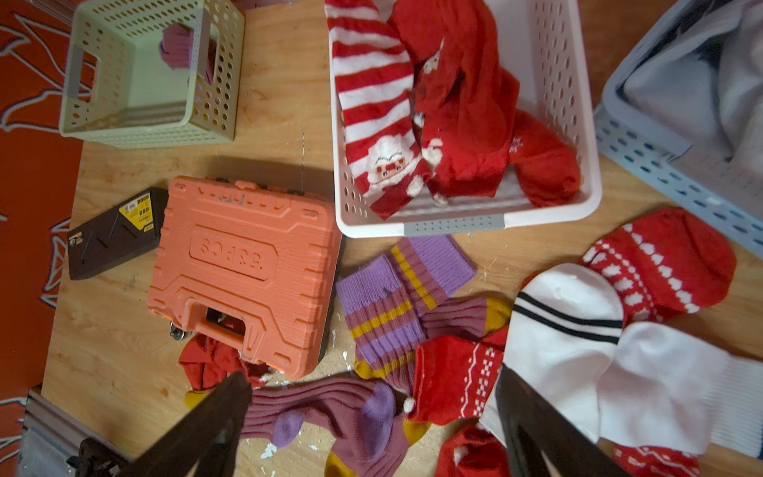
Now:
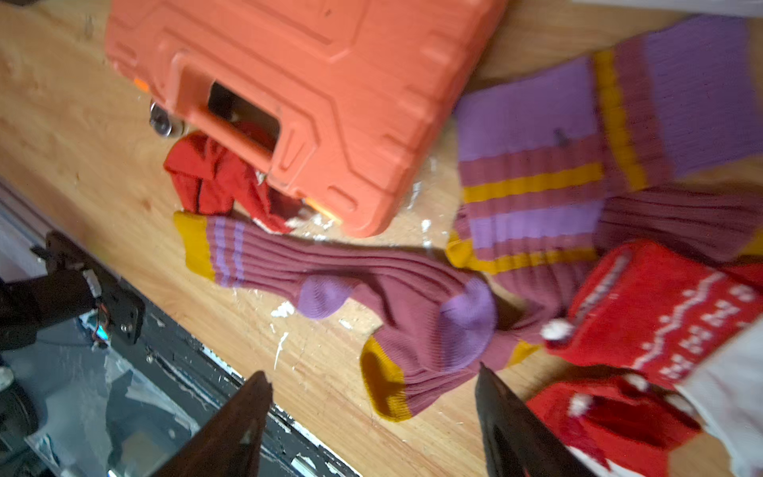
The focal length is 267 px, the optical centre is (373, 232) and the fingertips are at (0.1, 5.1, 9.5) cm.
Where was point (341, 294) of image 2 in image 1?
[298, 421]
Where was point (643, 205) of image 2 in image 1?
[441, 314]
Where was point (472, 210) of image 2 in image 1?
[357, 342]
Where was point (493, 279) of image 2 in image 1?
[387, 381]
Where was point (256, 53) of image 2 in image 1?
[229, 291]
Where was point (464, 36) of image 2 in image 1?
[320, 268]
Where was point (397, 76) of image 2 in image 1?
[295, 290]
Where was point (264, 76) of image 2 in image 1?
[234, 302]
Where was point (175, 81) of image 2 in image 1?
[187, 312]
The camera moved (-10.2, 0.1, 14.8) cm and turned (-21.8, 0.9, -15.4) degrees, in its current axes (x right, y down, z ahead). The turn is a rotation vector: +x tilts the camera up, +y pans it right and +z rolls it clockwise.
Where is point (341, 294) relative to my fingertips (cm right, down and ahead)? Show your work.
In image 1: (298, 421)
Lens distortion: small
With the camera's turn undone = (298, 421) rotated by (21.8, -0.9, 15.4) degrees = (277, 276)
Disparity in x = 277 - 341 = -64 px
Pixels from centre = 277 - 373 = -96 px
Depth = (focal length * move right - pixels from centre * move ahead) / disparity = (267 * (-10.2) - (-96) * 14.8) / (-64) = (-2723.4 - (-1420.8)) / (-64) = -1302.6 / (-64) = 20.4 cm
Right of the camera ~ -2.4 cm
Down from the camera ~ 4.4 cm
From the fingertips = (right, down, depth) - fingertips = (-2.4, 4.4, 20.4) - (0.1, 5.1, 9.5) = (-2.5, -0.7, 10.9) cm
Between the fingers? no
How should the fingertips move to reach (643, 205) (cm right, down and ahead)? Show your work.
In image 1: (441, 314)
Lens distortion: small
With the camera's turn undone = (441, 314) rotated by (21.8, -0.9, 15.4) degrees = (424, 225)
Disparity in x = 424 - 643 = -219 px
Pixels from centre = 424 - 373 = 51 px
Depth = (focal length * move right - pixels from centre * move ahead) / disparity = (267 * (-10.2) - 51 * 14.8) / (-219) = (-2723.4 - 754.8) / (-219) = -3478.2 / (-219) = 15.9 cm
Right of the camera ~ 16.2 cm
Down from the camera ~ -1.5 cm
From the fingertips = (right, down, depth) - fingertips = (16.2, -1.5, 15.9) - (0.1, 5.1, 9.5) = (16.1, -6.6, 6.4) cm
Between the fingers? no
